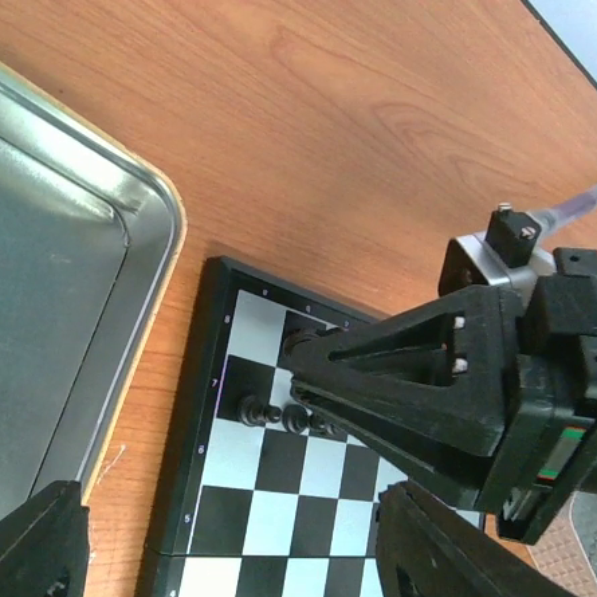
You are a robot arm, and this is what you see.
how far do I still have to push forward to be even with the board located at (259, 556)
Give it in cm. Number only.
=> 12
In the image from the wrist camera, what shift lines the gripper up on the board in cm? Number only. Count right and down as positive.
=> [+1, +15]
